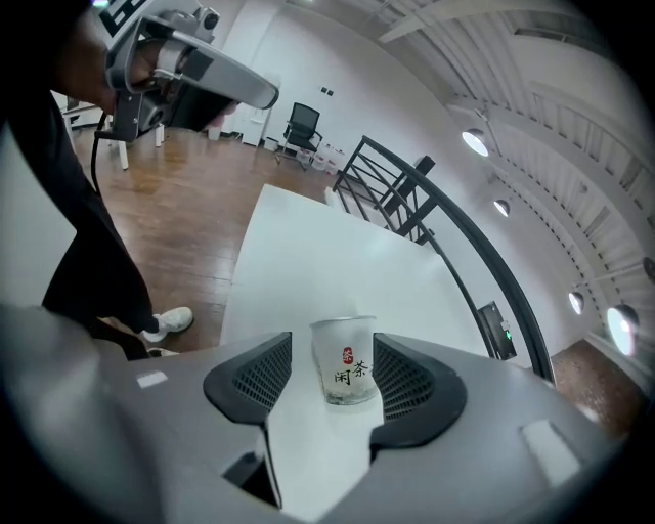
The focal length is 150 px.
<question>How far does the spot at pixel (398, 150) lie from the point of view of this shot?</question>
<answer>Approximately 2.92 m</answer>
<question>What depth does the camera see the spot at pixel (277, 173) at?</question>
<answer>Approximately 2.11 m</answer>
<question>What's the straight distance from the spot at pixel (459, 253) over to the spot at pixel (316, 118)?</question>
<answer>Approximately 5.23 m</answer>
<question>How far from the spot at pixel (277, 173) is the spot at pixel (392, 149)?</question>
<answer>Approximately 2.60 m</answer>
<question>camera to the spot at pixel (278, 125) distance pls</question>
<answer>Approximately 2.33 m</answer>
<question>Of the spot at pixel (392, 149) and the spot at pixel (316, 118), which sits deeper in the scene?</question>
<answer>The spot at pixel (392, 149)</answer>
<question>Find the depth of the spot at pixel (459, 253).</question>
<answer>Approximately 4.03 m</answer>
